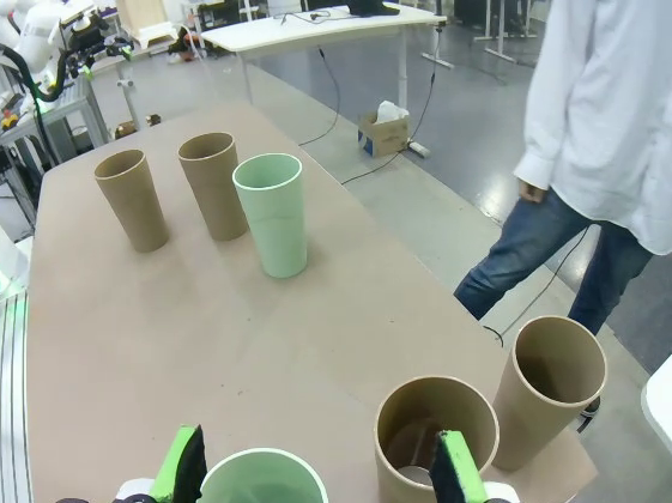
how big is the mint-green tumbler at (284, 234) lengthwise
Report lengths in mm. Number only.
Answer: 172
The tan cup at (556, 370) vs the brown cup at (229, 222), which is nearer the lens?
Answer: tan cup
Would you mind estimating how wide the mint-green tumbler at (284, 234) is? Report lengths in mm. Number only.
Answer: 72
